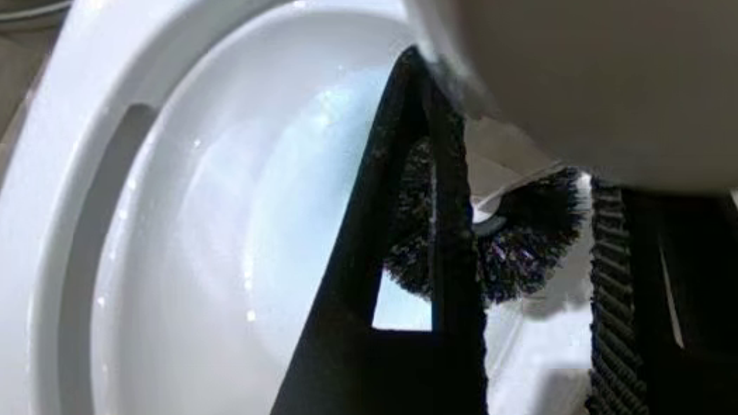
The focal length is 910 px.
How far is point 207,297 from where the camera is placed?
686 mm

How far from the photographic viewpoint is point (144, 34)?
569 mm

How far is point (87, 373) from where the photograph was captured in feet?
2.039

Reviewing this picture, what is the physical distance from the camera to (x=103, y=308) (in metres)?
0.631

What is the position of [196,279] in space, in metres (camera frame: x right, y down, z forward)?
(-0.124, 0.050, 0.683)

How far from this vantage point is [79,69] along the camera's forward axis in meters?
0.579

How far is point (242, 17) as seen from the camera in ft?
2.013

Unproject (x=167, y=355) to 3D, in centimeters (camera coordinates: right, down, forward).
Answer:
(-13.9, 10.0, 66.1)

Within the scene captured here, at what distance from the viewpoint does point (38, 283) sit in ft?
1.887

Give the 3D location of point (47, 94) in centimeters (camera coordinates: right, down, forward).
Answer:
(-20.0, -7.2, 58.1)

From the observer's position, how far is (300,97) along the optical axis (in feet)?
2.239

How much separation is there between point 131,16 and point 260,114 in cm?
13.7

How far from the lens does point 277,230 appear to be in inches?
27.68
